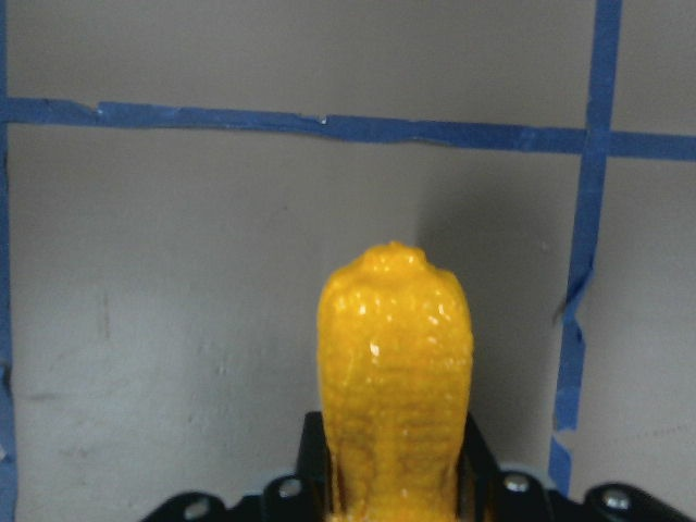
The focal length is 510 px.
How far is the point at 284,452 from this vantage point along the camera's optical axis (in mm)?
215

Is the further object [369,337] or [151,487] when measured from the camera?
[151,487]

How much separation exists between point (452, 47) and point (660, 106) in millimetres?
84

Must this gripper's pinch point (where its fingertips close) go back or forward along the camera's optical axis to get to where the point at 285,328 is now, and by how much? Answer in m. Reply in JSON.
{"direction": "forward", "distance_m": 0.048}

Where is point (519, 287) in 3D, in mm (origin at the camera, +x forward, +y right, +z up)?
(204, 68, -11)

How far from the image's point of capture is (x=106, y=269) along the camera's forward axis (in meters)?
0.21

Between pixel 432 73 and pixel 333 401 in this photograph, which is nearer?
pixel 333 401

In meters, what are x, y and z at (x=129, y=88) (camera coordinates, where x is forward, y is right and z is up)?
(0.196, -0.086, 0.067)

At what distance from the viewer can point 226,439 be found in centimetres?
21.5

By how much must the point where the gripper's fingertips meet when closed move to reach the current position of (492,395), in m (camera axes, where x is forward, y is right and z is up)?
(0.050, 0.047, 0.002)

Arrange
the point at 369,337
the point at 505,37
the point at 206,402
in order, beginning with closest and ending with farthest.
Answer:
1. the point at 369,337
2. the point at 505,37
3. the point at 206,402

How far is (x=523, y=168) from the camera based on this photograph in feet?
0.65

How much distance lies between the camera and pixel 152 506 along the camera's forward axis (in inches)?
8.63

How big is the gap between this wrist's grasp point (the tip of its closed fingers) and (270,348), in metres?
0.07

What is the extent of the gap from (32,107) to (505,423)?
0.752ft

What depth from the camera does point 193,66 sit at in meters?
0.20

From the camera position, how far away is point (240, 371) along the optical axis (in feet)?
0.69

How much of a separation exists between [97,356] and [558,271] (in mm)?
192

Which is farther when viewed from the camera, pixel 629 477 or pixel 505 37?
pixel 629 477

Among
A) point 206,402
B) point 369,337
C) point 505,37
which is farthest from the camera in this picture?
point 206,402

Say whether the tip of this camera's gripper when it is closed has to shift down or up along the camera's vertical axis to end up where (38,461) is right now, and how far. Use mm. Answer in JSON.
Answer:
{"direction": "down", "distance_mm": 29}

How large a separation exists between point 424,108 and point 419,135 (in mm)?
10

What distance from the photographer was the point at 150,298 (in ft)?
0.68

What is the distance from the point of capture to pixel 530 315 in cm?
20.6

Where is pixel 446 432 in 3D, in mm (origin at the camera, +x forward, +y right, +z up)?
(138, 26, -47)

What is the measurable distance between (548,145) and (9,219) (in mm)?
217

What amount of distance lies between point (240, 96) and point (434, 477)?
0.15 meters
